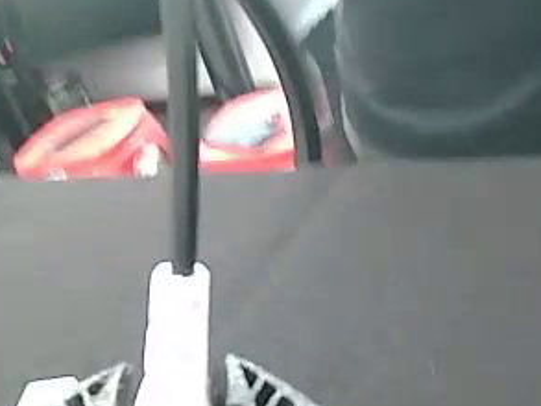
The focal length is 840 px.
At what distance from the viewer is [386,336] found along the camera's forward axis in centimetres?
40.0

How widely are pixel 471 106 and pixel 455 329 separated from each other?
0.342m

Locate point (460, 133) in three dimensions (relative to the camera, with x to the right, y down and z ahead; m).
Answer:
(0.156, -0.056, 0.706)

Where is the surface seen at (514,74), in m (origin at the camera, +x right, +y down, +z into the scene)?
(0.187, -0.097, 0.667)

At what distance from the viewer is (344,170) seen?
57.7 centimetres

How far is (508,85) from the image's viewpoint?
673 mm

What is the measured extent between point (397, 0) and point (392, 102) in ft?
0.291

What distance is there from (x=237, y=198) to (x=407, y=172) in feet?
0.403

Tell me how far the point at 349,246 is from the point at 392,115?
26.9 centimetres

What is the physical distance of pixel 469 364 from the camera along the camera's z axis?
1.195ft

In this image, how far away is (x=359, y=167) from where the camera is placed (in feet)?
1.887

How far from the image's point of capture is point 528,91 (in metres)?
0.669

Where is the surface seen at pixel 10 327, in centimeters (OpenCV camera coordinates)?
(-16.9, 8.1, 53.3)

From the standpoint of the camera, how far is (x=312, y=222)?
52.7cm

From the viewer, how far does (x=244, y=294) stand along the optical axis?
0.475 meters

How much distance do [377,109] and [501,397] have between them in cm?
42.6

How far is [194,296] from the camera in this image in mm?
135
